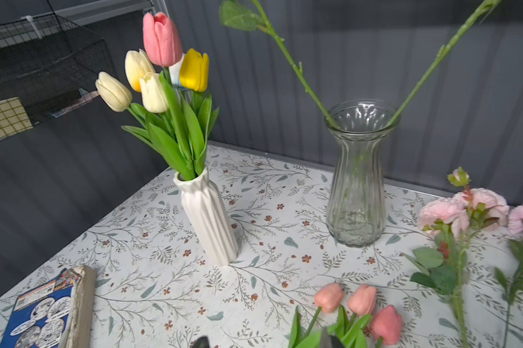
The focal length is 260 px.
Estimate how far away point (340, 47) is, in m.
0.486
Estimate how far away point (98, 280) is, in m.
0.512
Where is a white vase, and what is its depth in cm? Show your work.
Position in the image: (202, 204)
Edges: (191, 222), (225, 210)
Apparent size = √((225 − 191)² + (222 − 210)²) = 36 px
Physical size ≈ 5.6 cm
Depth = focal length × physical size ÷ apparent size = 260 × 5.6 ÷ 36 = 40.4 cm
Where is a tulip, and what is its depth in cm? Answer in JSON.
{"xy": [114, 92], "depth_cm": 32.4}
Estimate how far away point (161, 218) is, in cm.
61.8
